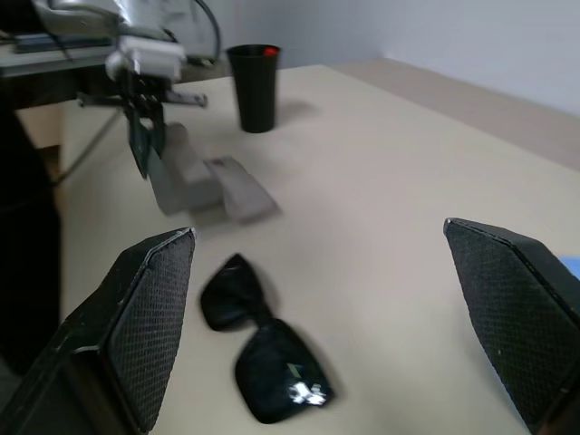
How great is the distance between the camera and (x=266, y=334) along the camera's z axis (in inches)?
9.57

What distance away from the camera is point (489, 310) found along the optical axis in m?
0.080

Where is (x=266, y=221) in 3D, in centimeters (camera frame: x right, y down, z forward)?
(-2.0, 0.5, 36.9)

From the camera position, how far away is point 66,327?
0.058 metres

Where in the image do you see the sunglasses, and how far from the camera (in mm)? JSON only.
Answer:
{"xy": [272, 358], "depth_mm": 232}

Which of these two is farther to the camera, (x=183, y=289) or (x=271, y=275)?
(x=271, y=275)

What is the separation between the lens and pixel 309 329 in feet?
0.882

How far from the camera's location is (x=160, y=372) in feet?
0.239

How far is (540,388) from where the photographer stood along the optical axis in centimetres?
6.4

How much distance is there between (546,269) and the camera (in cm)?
6.7

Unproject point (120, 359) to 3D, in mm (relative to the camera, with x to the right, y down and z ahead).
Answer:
(-27, 23, 58)

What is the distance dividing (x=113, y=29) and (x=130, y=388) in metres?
0.382

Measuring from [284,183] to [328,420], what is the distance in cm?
26.8

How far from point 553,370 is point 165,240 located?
0.261 ft

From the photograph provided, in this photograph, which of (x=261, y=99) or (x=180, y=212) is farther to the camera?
(x=261, y=99)

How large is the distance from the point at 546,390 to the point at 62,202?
459 millimetres

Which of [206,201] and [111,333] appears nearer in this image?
[111,333]

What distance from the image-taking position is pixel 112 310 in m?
0.061
